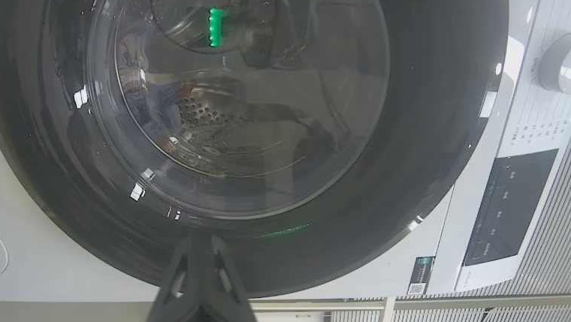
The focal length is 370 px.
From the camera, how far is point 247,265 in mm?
393

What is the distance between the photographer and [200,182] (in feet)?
1.29

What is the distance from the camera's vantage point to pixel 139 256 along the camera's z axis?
0.38 m

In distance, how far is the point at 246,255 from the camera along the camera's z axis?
0.40 metres

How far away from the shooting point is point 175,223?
0.39 meters
